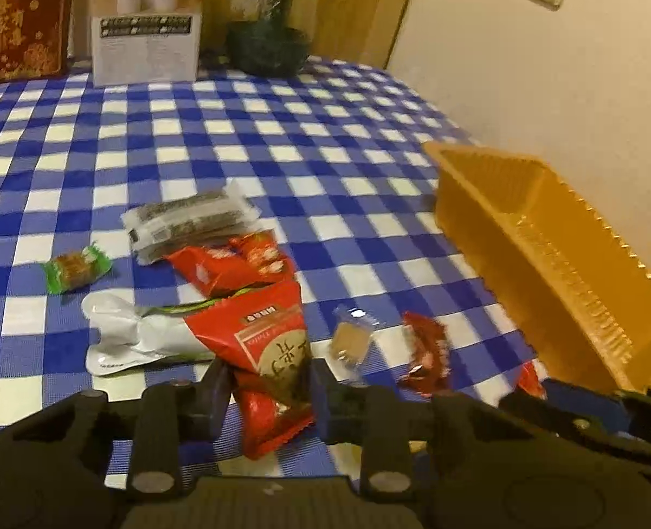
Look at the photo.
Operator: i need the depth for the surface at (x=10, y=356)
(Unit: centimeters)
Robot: 16.0
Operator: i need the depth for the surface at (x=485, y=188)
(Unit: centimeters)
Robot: 38.3
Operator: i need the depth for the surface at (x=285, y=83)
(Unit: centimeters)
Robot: 52.3
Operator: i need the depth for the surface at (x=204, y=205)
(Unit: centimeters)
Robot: 25.8
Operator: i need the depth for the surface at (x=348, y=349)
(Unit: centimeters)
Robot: 22.2
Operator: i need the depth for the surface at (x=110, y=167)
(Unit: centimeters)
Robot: 29.5
